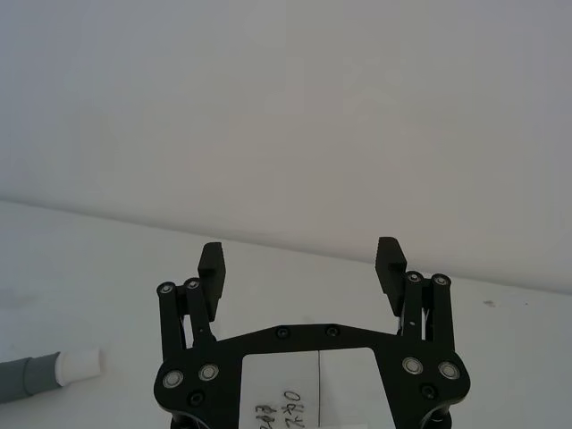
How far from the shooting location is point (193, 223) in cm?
40.7

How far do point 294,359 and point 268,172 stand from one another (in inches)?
10.49

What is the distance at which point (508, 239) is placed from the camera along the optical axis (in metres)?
0.36

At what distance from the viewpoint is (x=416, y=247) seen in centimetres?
37.9

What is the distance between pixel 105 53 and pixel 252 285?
257mm

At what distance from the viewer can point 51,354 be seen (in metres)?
0.24

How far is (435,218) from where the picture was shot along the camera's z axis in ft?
1.18

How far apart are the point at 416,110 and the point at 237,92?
0.16 m

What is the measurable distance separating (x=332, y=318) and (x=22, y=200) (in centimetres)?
40.7

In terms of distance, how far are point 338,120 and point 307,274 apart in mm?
148

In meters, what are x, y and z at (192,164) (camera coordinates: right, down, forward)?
(-0.100, -0.053, 0.371)

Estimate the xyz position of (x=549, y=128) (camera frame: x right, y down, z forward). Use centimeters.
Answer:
(22.4, -7.4, 29.7)

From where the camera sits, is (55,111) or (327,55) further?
(55,111)

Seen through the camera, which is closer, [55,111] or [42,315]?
[42,315]

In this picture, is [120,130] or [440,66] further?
[120,130]

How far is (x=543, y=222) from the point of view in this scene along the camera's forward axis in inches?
13.48

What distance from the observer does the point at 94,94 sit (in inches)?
13.69

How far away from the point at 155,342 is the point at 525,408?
271 millimetres

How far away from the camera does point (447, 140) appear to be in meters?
0.32

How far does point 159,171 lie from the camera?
382 millimetres

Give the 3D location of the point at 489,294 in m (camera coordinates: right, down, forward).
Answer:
(0.193, 0.077, 0.334)
